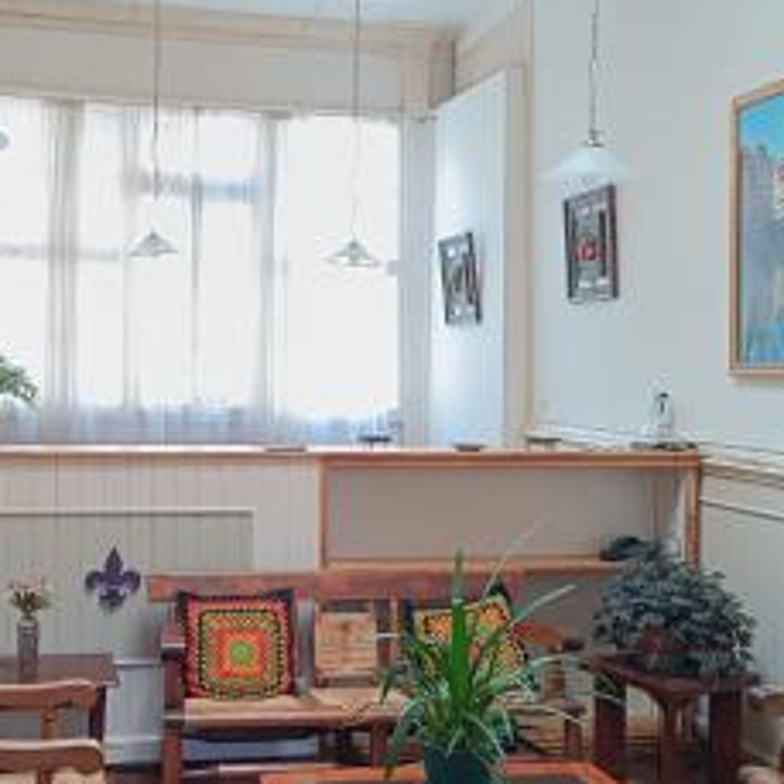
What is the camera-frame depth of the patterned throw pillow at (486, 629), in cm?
394.9
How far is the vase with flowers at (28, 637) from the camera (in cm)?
380.7
